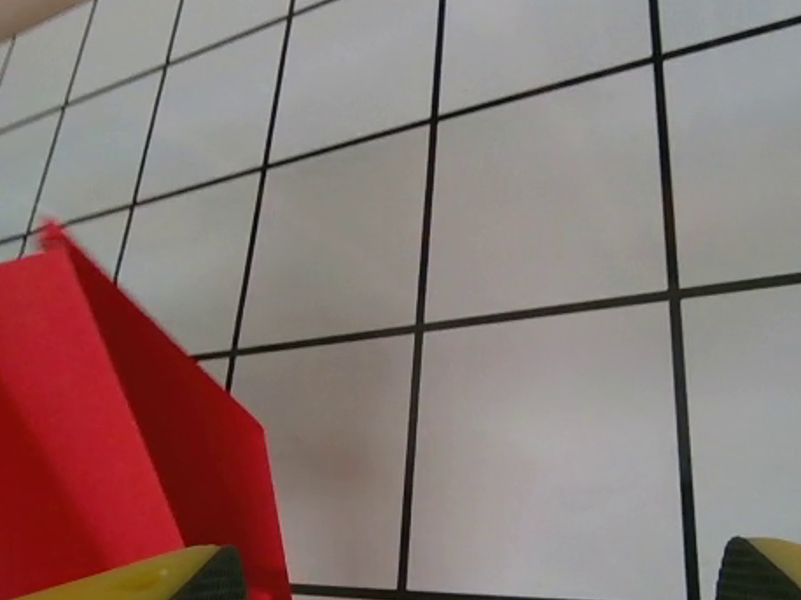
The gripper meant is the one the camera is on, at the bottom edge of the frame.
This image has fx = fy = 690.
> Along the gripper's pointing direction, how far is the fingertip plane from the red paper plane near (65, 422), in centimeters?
6.4 centimeters
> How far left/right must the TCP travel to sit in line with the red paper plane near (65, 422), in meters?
0.096 meters to the left
